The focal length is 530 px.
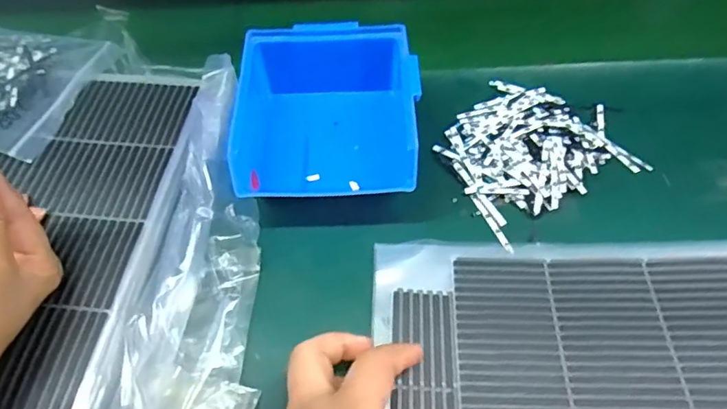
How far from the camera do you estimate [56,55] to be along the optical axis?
0.44 m

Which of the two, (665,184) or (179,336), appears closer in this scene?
(179,336)

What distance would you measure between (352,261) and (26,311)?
0.635 ft

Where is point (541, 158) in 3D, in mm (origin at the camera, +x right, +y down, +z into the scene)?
(133, -34, 397)

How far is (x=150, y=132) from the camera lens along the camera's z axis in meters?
0.40

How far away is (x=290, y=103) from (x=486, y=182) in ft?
0.57

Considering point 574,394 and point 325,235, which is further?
point 325,235

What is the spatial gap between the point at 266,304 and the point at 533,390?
0.17 m

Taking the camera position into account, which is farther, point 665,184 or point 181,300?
point 665,184

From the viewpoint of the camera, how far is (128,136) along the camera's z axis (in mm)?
396

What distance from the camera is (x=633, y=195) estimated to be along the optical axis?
394 mm

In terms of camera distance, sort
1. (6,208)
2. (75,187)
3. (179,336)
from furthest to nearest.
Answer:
(75,187) > (179,336) > (6,208)

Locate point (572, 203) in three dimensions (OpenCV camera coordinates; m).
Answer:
(0.150, -0.001, 0.382)

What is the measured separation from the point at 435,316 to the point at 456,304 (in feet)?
0.06

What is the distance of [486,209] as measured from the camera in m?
0.39

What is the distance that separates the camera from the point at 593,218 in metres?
0.38

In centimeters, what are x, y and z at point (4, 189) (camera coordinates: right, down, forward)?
(-19.3, -0.8, 28.6)

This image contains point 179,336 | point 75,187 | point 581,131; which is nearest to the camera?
point 179,336

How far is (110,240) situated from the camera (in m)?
0.34

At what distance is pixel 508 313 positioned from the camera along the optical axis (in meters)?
0.34

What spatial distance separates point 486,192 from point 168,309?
23.1 centimetres

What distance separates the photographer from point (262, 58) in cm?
41.7

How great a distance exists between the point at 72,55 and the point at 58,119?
0.07 meters
